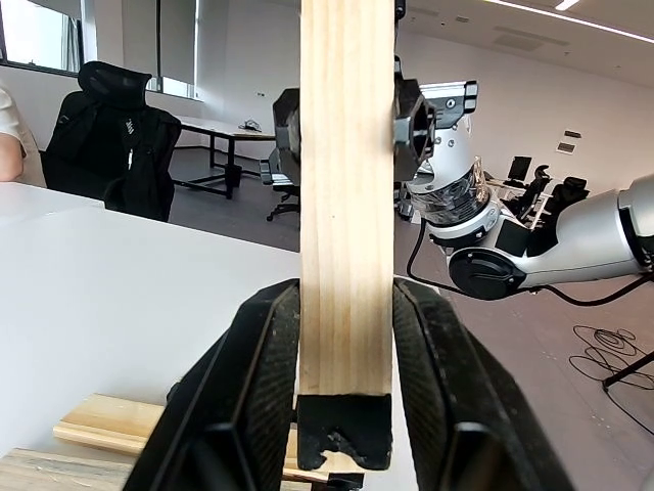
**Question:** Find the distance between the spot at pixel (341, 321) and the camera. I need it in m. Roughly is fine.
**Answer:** 0.10 m.

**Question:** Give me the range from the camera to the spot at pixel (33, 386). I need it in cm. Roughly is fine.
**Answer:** 27 cm.

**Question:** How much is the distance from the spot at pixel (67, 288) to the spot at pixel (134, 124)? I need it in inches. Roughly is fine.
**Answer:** 39 in.

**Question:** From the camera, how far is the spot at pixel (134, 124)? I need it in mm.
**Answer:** 1140 mm.

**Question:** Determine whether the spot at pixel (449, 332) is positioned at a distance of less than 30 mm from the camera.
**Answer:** No.

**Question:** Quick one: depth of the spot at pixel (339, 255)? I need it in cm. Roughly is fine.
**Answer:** 10 cm.

